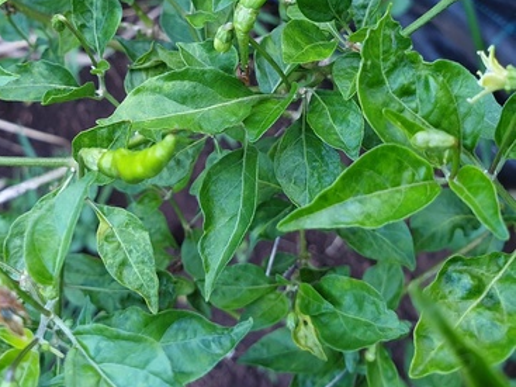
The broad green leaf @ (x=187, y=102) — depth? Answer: The broad green leaf @ (x=187, y=102) sits about 35.2 cm away.
